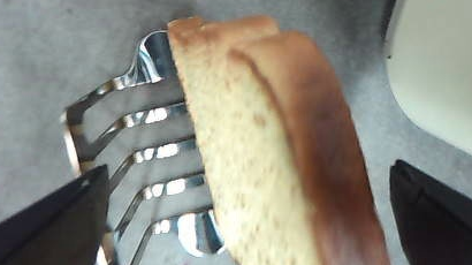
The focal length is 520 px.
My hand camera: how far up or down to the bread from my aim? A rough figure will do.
10 millimetres up.

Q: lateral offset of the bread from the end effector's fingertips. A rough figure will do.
7 millimetres right.

